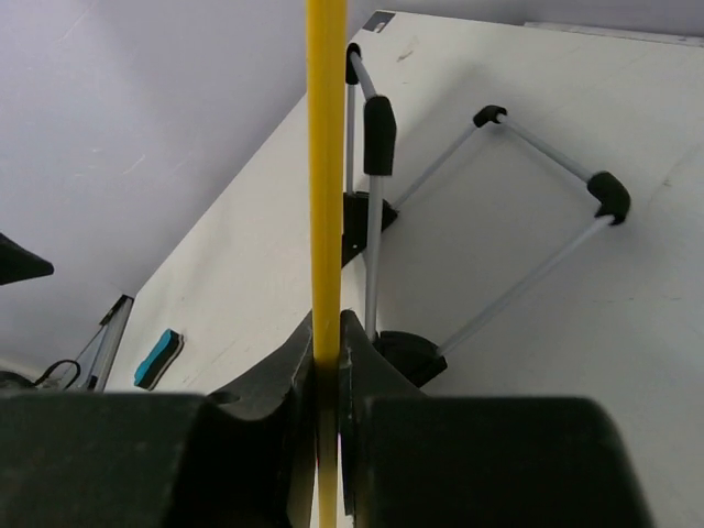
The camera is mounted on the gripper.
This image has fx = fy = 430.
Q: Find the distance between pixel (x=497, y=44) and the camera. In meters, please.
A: about 0.340 meters
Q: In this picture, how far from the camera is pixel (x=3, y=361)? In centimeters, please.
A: about 95.4 centimeters
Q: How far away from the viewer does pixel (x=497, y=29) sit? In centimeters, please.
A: about 35.2 centimeters
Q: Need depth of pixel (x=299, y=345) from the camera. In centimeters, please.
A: about 10.7 centimeters
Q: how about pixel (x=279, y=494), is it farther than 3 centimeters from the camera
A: yes
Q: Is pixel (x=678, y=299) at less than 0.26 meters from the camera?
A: yes
